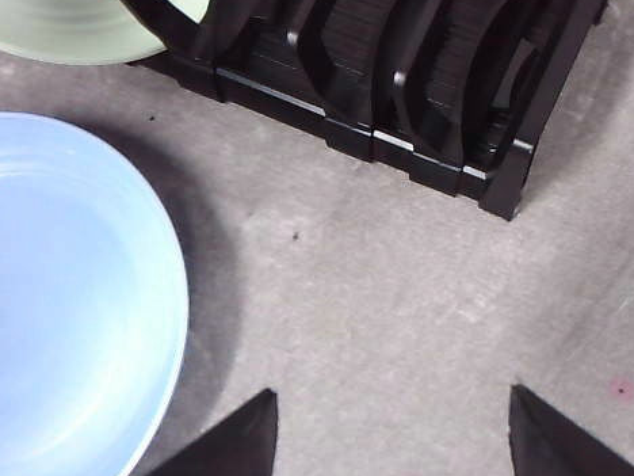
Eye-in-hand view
(1) What is the fingertip distance to the black dish rack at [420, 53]? Answer in a sentence.
Solution: The straight-line distance between the gripper tips and the black dish rack is 14.1 cm.
(2) How far apart are the fingertips and the light blue plate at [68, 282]? Answer in a sentence.
Solution: The distance from the fingertips to the light blue plate is 22.5 cm.
